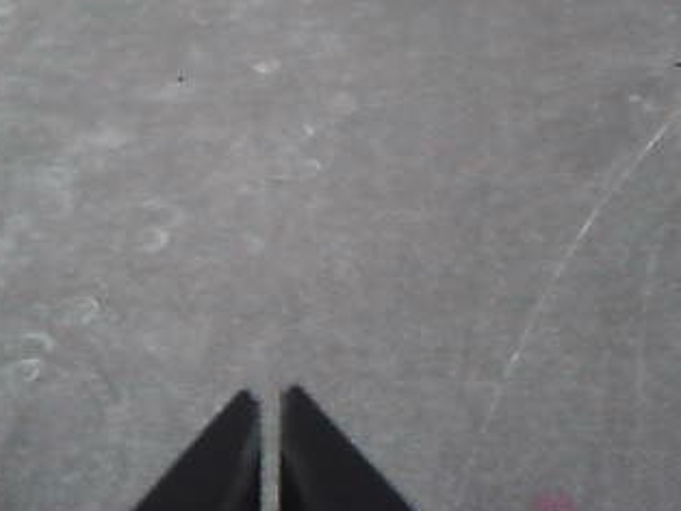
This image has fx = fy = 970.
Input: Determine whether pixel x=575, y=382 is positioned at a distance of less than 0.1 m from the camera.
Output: nope
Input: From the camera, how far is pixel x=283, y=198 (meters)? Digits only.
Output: 0.371
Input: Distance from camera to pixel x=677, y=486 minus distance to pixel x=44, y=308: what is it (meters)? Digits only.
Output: -0.056
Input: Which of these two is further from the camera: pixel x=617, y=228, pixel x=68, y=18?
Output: pixel x=68, y=18
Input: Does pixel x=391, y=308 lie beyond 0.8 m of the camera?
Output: nope
